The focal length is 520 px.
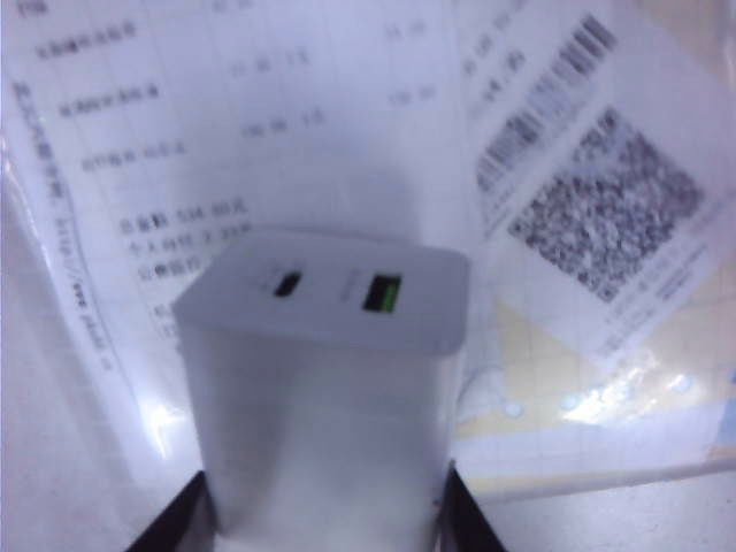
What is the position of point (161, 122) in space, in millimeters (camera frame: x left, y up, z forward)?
(42, 30, 103)

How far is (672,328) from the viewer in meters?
0.123

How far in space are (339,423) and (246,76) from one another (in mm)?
67

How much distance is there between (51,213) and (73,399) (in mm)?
49

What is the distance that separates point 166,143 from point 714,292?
0.124m

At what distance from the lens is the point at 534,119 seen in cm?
10.4

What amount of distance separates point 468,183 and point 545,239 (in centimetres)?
2.2

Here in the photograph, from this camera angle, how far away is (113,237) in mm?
112

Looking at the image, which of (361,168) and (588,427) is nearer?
(361,168)

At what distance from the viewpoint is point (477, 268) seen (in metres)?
0.115

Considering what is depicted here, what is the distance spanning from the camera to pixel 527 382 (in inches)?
5.02

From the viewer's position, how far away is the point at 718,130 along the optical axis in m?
0.106

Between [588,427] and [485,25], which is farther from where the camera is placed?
[588,427]

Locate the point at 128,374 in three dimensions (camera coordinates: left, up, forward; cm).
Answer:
(5.8, -2.4, 12.5)

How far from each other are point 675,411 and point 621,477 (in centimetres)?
2.5

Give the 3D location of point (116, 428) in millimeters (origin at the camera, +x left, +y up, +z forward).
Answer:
(65, -39, 132)

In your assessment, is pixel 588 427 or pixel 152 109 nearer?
pixel 152 109

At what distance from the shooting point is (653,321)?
122 mm

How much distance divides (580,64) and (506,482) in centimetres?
10.5

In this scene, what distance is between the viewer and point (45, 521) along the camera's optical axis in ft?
0.489

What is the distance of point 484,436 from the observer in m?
0.134
